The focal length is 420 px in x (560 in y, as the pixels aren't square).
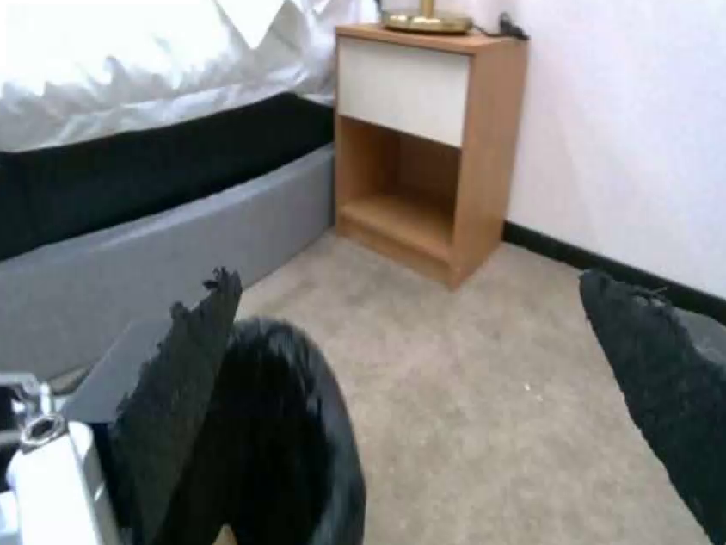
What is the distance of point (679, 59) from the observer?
0.91m

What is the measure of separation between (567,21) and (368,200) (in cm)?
64.2

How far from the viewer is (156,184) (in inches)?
34.66

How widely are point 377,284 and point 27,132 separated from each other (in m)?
0.72

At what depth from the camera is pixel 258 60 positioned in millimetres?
940

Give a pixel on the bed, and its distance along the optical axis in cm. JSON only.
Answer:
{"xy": [94, 88], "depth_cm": 72.0}

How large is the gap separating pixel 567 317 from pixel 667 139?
15.25 inches

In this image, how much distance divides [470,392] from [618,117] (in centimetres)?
65.9

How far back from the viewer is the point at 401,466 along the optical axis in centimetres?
67.5

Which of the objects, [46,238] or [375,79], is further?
[375,79]

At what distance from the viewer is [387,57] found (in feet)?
3.31

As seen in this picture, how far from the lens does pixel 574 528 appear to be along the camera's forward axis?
0.59 m

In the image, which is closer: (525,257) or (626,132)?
(626,132)

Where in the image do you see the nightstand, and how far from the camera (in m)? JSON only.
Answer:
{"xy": [429, 132], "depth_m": 0.991}

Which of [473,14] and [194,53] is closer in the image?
[194,53]

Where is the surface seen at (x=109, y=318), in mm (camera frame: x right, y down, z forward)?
(-498, 69, 838)

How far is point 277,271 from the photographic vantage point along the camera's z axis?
112.2 cm

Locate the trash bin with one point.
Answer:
[284, 442]

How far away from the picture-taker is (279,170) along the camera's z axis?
110.5 centimetres

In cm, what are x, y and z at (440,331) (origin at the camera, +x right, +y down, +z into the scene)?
(17.6, 10.1, 93.9)
